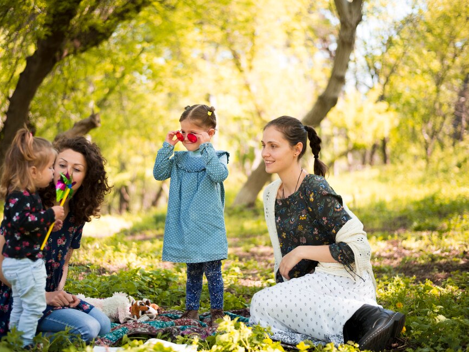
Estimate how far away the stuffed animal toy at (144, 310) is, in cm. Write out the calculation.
Edge pixels: (129, 309), (159, 309)
Physical span ≈ 23.5 cm
Apparent span = 159 - 129 = 30 px
Focal length ≈ 470 px
Distance = focal length * physical span / apparent span = 470 * 23.5 / 30 = 368.2 cm
